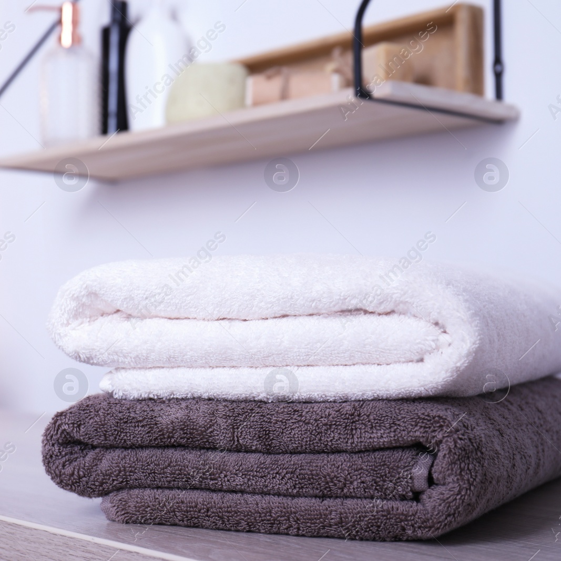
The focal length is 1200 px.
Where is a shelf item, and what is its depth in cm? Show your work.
Location: (275, 132)
Opposite edges: (2, 165), (511, 106)
Apparent size = sqrt((511 - 2)**2 + (165 - 106)**2) = 512 px
Real size ~ 51.5 cm
Depth = focal length * real size / apparent size = 1200 * 51.5 / 512 = 120.7 cm
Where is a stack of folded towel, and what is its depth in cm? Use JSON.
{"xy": [316, 394], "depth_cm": 81.1}
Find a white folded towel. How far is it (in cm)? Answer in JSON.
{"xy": [309, 326], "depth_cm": 80.1}
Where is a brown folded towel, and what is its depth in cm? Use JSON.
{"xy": [316, 458], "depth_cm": 79.7}
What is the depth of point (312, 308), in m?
0.80
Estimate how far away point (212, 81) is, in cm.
126.7
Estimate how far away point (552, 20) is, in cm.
110.6
